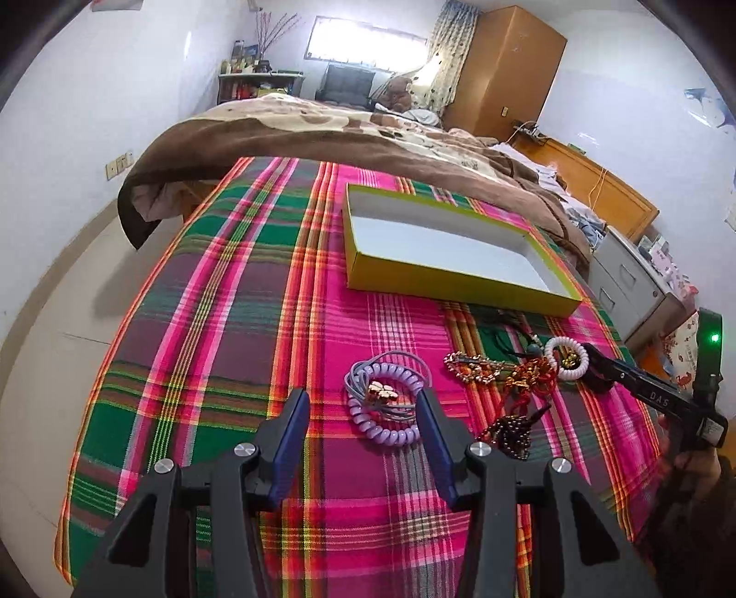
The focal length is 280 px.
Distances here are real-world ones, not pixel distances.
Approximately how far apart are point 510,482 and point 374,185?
0.419 m

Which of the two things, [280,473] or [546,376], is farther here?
[546,376]

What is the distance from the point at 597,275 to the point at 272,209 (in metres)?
1.234

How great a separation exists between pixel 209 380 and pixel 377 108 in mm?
2692

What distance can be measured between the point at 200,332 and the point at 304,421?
0.345ft

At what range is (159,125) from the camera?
1.091m

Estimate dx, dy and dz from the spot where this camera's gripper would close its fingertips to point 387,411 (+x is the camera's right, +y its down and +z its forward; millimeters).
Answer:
(13, 15, 20)

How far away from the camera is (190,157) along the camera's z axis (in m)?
0.542

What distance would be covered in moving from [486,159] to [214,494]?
1.536 m

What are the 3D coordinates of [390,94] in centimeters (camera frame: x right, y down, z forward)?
(24.6, -216.6, 204.2)

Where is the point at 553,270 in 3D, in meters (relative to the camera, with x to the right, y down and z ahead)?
(0.254, -0.069, 0.315)

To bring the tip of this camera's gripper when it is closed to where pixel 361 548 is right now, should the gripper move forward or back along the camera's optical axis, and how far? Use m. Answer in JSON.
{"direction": "back", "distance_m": 0.028}

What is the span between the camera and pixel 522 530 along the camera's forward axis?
0.117 m

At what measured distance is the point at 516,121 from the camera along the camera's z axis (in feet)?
5.482

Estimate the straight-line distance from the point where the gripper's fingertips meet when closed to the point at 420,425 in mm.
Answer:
33

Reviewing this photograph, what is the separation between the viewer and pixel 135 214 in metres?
0.630

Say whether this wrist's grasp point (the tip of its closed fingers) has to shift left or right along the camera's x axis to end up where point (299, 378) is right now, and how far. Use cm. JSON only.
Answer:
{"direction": "left", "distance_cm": 3.8}

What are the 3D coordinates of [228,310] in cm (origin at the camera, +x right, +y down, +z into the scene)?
(-9.4, -0.8, 17.8)

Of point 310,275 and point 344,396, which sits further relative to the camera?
point 310,275

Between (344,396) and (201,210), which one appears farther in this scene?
(201,210)

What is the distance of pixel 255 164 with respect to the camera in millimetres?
358

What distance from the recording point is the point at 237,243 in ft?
0.748

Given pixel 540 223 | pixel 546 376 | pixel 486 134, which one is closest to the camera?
pixel 546 376

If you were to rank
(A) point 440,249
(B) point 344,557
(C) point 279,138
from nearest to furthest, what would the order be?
(B) point 344,557 → (A) point 440,249 → (C) point 279,138

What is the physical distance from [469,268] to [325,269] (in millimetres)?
160

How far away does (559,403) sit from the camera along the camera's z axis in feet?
0.642

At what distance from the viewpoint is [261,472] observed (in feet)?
0.228
